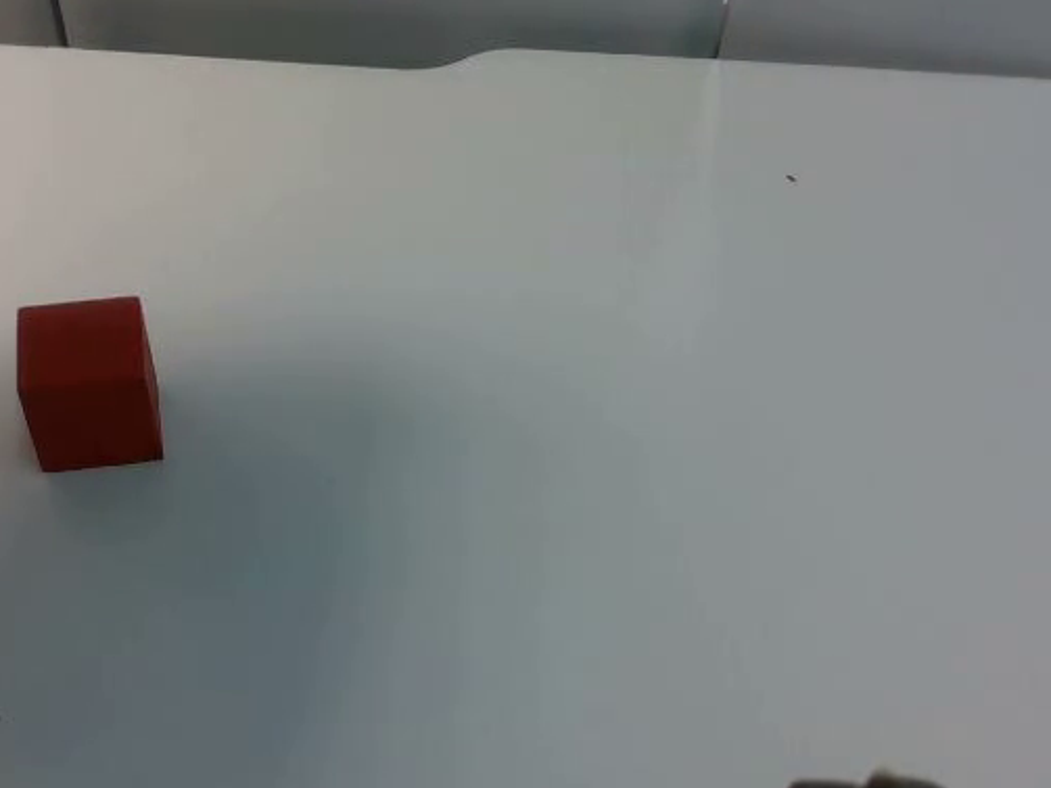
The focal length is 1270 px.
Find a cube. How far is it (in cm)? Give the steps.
Pixel: (86, 385)
Edges: (78, 304), (95, 464)
Apparent size = √((95 − 78)² + (464 − 304)²) = 161 px
Real size ≈ 6.4 cm
Depth = focal length × real size ÷ apparent size = 1270 × 6.4 ÷ 161 = 50.5 cm
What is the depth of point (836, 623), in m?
0.471
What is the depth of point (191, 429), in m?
0.540
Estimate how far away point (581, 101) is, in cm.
71.1
